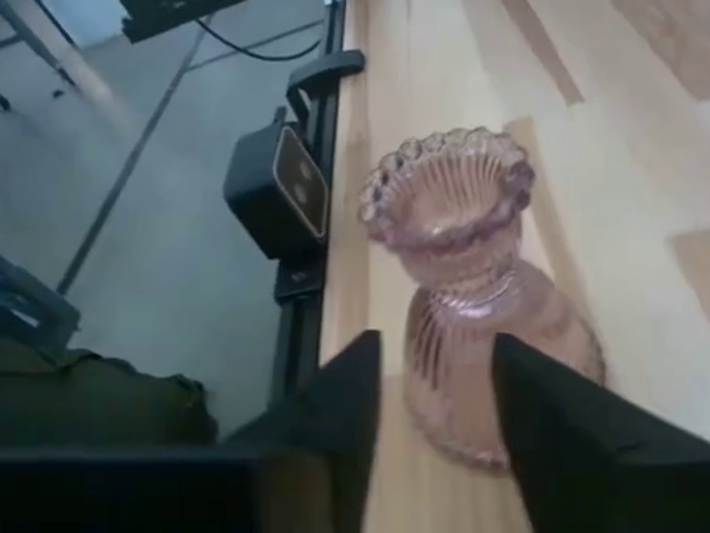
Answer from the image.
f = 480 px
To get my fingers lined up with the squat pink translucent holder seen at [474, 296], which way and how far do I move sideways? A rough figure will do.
right 9 mm

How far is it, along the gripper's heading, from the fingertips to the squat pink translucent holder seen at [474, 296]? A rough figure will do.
8 mm

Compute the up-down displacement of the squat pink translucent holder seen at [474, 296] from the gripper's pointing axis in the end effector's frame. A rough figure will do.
up 10 mm

